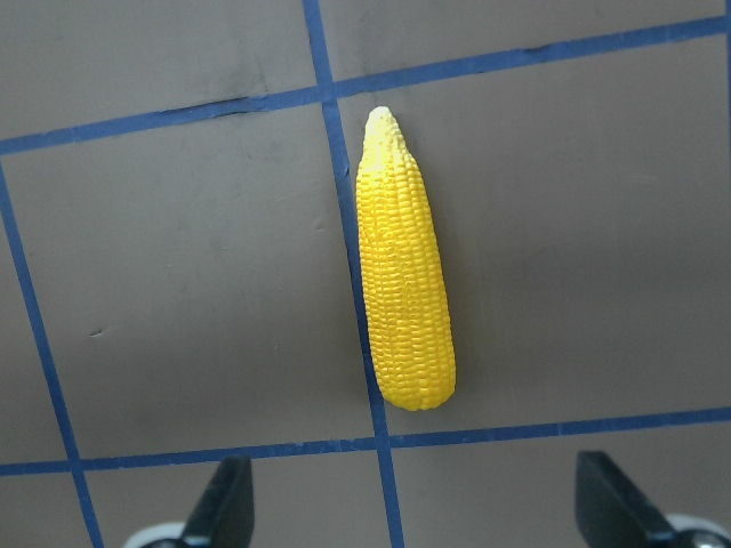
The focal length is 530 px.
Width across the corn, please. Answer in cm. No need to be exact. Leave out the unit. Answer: 5
